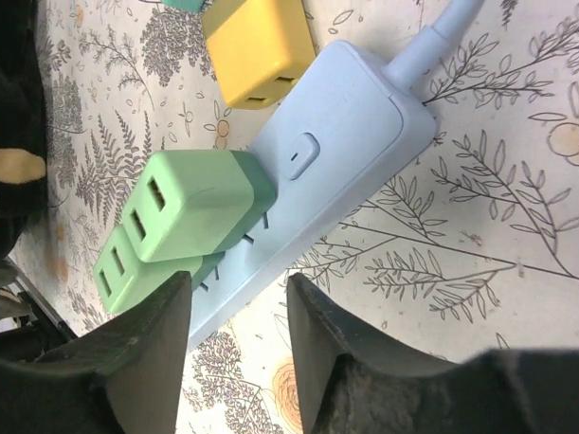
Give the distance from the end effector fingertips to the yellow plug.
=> 9.2 centimeters
